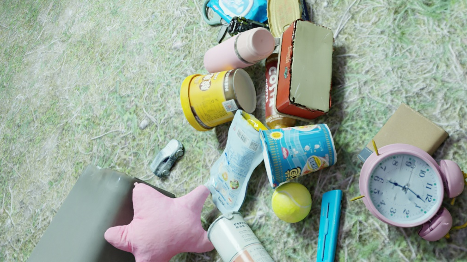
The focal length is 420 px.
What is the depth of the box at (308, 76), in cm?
75.0
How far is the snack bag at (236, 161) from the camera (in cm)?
78.6
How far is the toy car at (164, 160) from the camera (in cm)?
92.6
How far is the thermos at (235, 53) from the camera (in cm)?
85.2
